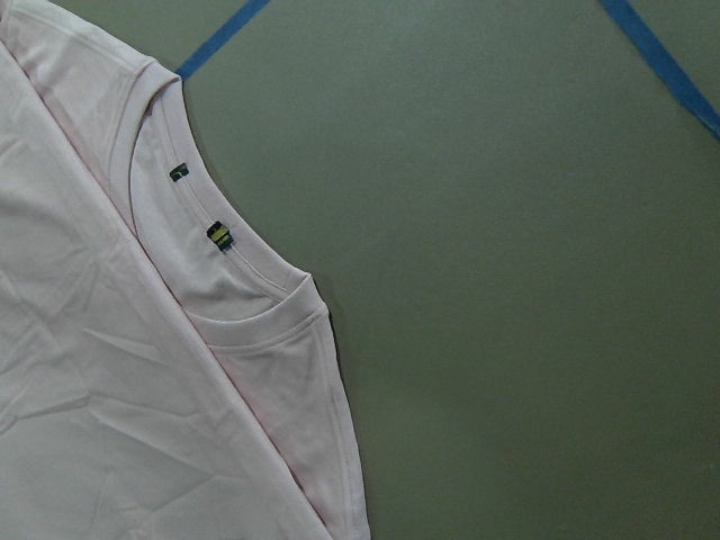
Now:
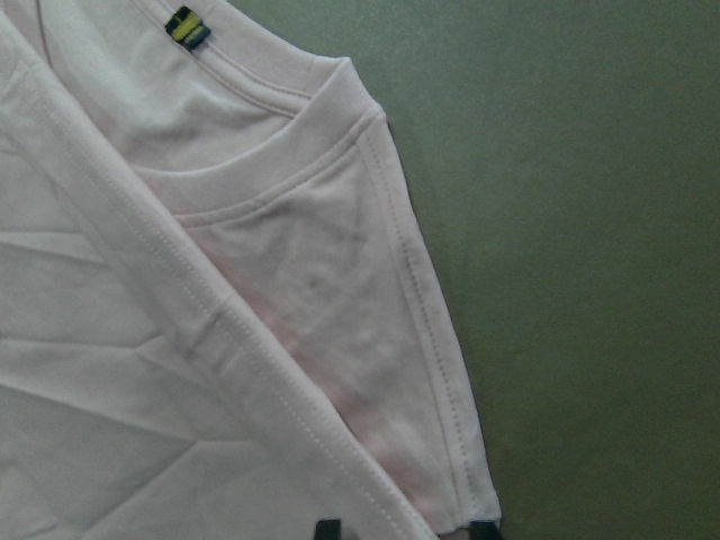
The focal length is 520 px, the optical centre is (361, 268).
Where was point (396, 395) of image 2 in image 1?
[321, 468]
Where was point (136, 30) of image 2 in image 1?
[190, 227]
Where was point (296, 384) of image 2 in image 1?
[269, 453]
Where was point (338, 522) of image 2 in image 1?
[283, 531]
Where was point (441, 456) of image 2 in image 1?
[342, 504]
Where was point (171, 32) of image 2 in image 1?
[210, 236]
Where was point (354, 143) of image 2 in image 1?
[309, 325]
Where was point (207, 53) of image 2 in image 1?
[230, 252]
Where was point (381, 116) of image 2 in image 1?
[325, 313]
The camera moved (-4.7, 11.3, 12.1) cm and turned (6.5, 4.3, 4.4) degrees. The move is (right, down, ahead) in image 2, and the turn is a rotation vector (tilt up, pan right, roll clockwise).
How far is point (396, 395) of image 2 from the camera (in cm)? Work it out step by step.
Match in image 1: (321, 468)
Lens distortion: small
Without the rotation = (321, 468) rotated by (-6.5, -4.3, -4.4) degrees = (297, 545)
Disparity in y = 545 - 395 = 150 px
Pixels from centre = 545 - 268 = 277 px
Depth = (focal length · move down - pixels from centre · move ahead) / disparity = (520 · 11.3 - 277 · 12.1) / 150 = (5876 - 3351.7) / 150 = 2524.3 / 150 = 16.8 cm
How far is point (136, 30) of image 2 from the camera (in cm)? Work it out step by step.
Match in image 1: (190, 227)
Lens distortion: small
Without the rotation = (190, 227) rotated by (-6.5, -4.3, -4.4) degrees = (145, 301)
Disparity in y = 301 - 30 = 271 px
Pixels from centre = 301 - 268 = 33 px
Depth = (focal length · move down - pixels from centre · move ahead) / disparity = (520 · 11.3 - 33 · 12.1) / 271 = (5876 - 399.3) / 271 = 5476.7 / 271 = 20.2 cm
